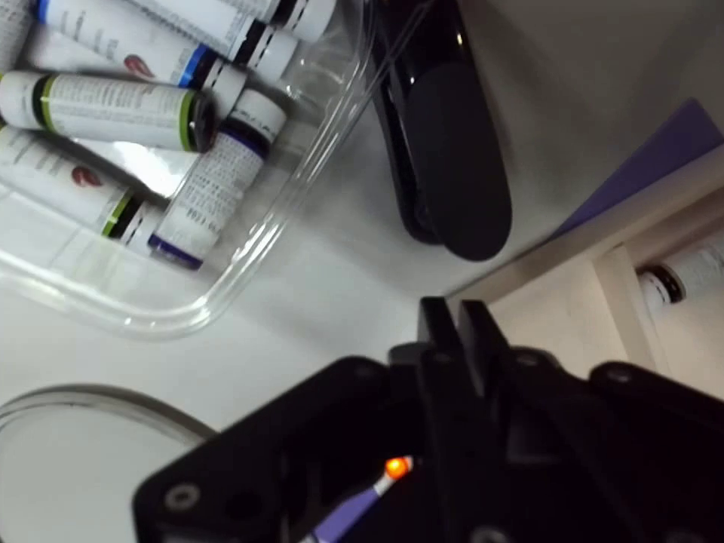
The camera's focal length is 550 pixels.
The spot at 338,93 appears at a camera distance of 0.250 m.
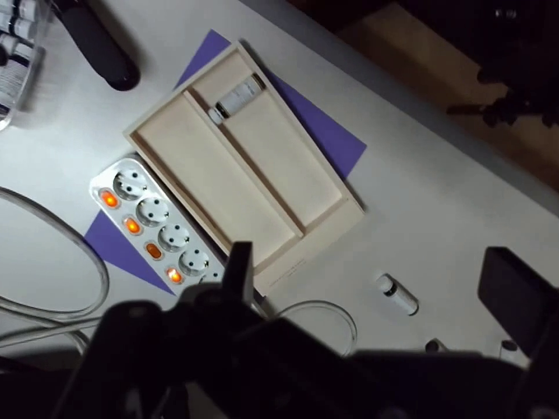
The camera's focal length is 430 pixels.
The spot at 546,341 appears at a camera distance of 0.091 m.
